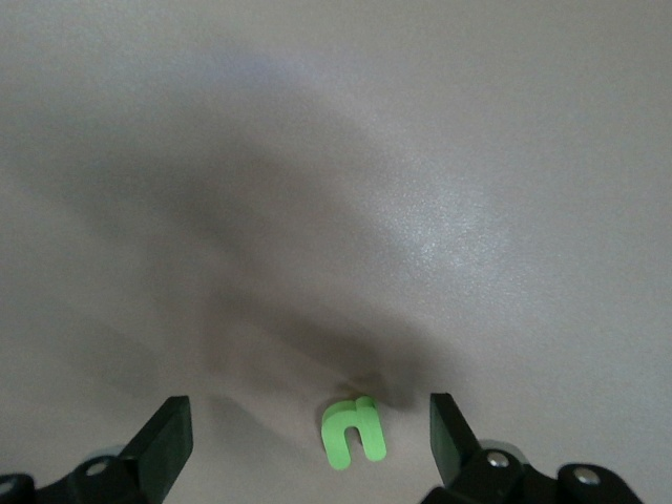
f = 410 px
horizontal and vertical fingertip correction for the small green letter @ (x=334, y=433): 9 mm to the right; 9 mm down
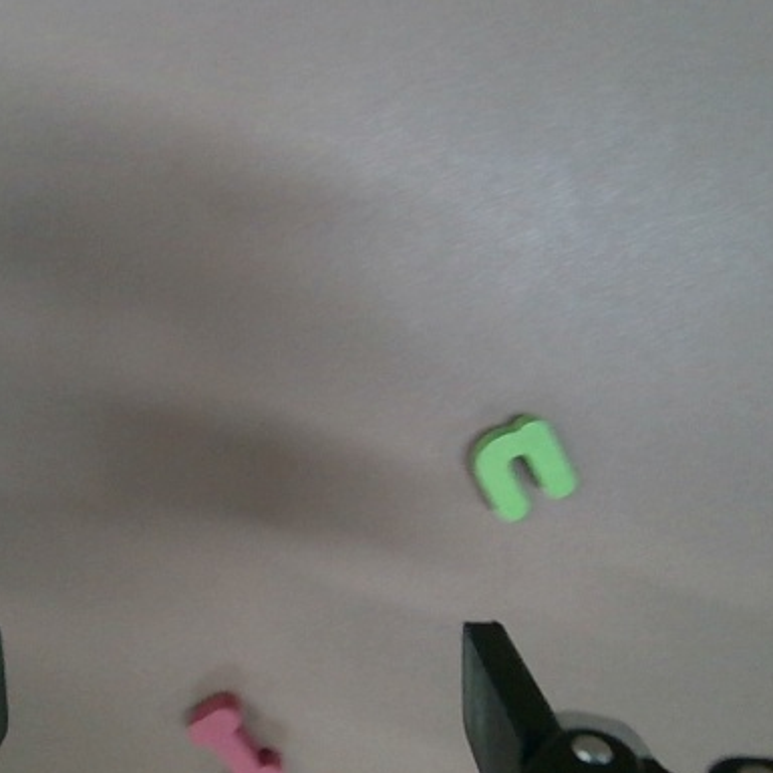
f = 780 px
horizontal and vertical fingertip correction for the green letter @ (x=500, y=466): 71 mm to the right; 23 mm up
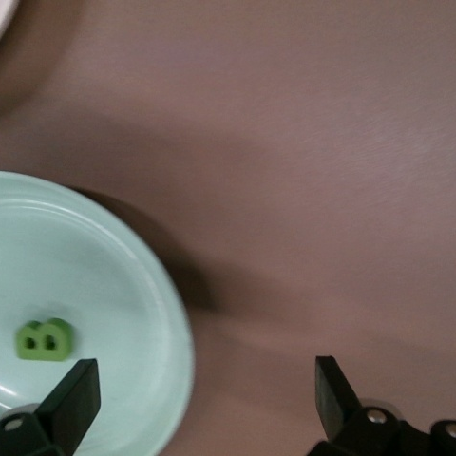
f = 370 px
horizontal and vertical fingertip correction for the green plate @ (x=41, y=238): 96 mm to the left; 49 mm up
